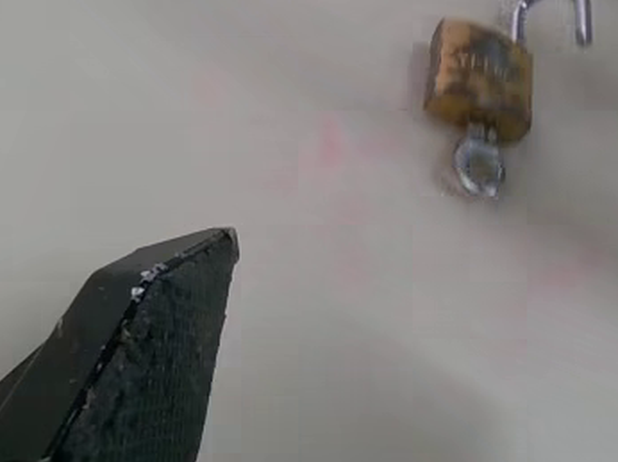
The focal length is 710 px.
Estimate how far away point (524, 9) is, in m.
0.17
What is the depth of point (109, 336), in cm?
6.5
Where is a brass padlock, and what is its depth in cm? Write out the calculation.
Pixel: (477, 90)
Endpoints: (435, 34), (530, 93)
Span in the image = √((530 - 435)² + (93 - 34)²) = 112 px
Physical span ≈ 2.5 cm
Depth = focal length × physical span / span in the image = 710 × 2.5 / 112 = 15.8 cm
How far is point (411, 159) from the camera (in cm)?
14.2
